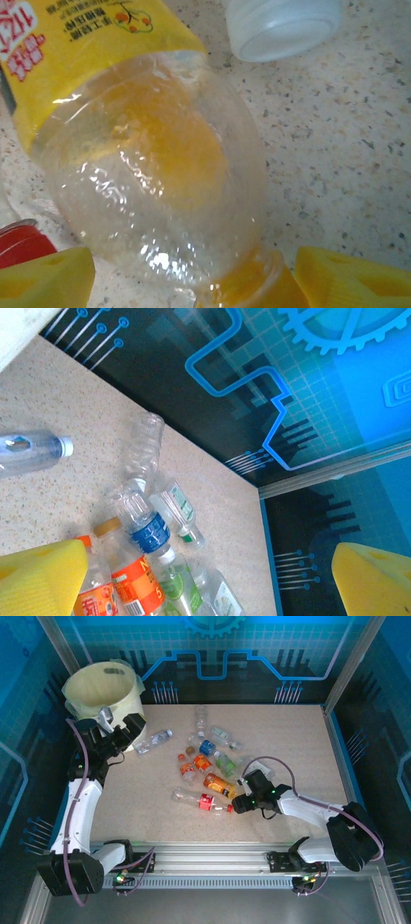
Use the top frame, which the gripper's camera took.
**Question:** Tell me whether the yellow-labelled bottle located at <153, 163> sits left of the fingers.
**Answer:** Yes

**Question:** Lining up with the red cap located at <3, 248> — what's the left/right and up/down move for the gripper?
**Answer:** Left by 61 mm, then up by 9 mm

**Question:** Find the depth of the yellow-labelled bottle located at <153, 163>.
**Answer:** 66 mm

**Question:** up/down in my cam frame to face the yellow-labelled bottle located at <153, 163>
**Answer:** Up

